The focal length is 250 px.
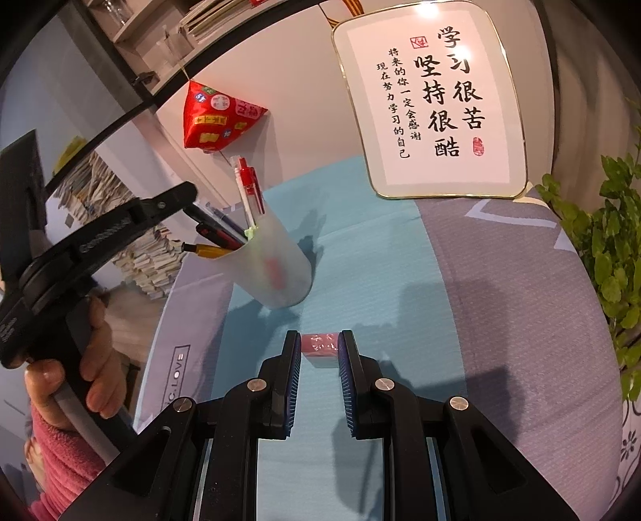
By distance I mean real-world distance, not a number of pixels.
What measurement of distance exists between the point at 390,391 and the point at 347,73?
12.15 inches

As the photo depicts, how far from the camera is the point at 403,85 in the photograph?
0.199m

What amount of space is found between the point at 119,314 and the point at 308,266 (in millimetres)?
2532

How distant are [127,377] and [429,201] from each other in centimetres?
173.3

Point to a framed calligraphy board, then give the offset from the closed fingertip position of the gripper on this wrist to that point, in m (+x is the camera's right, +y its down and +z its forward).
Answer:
(433, 100), offset (0.119, -0.218, 0.063)

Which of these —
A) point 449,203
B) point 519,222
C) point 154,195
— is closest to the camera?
point 519,222

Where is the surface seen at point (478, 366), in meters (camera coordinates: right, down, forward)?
(0.117, 0.068, 0.145)

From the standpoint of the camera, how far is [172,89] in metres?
0.437

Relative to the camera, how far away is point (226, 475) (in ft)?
0.131

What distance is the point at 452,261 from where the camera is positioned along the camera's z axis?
20.3 cm

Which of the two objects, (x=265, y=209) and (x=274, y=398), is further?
(x=265, y=209)

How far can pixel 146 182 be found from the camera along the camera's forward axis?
0.599m

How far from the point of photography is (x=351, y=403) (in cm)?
7.7

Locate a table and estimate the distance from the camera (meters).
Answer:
(501, 281), 0.170 meters

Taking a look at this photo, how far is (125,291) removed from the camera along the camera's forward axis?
2.029 metres

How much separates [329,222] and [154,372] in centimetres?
34.5

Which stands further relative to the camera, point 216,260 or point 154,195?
point 154,195

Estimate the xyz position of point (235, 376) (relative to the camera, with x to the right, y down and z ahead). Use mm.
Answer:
(-88, 109, 234)

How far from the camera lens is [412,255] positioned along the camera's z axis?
0.227 m
